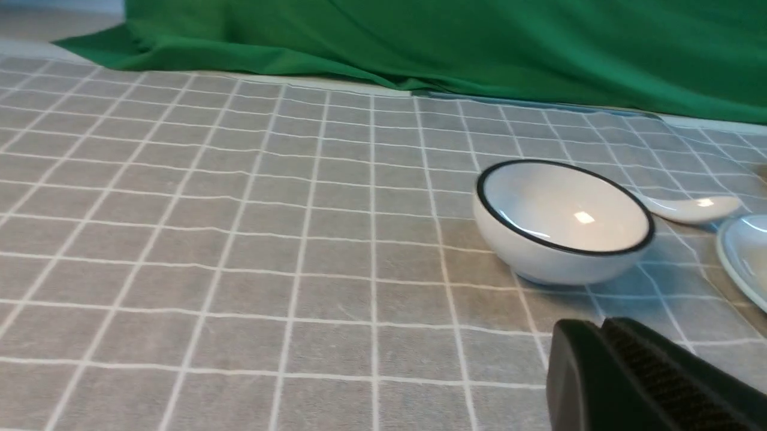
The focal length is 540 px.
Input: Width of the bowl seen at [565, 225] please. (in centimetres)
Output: 10.5cm wide.
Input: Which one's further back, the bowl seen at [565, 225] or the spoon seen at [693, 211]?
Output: The more distant is the spoon.
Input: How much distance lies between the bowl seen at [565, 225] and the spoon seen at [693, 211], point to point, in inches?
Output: Approximately 5.4in.
